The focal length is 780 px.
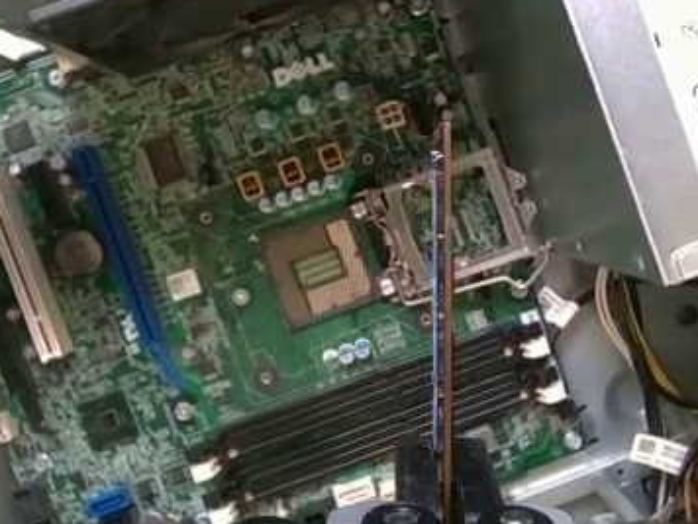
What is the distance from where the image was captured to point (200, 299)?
0.344m

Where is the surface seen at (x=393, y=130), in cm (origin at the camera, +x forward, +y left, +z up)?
(33.4, -1.9, 5.7)

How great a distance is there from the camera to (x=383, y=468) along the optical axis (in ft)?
1.138

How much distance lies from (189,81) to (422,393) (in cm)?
16.9

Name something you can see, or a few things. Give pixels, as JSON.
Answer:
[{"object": "ram", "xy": [440, 313]}]

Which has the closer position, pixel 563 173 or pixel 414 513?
pixel 414 513

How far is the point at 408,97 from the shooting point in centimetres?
33.3

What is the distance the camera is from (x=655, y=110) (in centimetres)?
19.4

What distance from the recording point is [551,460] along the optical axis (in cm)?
34.8

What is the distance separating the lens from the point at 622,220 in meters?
0.212

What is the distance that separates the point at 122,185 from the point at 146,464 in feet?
0.405

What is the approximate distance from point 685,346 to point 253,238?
203 mm

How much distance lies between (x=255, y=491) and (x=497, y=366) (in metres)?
0.119

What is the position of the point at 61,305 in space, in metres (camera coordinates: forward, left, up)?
(0.346, 0.125, -0.018)

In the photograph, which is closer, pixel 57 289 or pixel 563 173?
pixel 563 173

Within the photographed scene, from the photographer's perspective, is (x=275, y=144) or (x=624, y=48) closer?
(x=624, y=48)

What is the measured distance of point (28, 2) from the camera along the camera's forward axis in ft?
0.845

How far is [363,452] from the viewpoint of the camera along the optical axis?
0.343 m
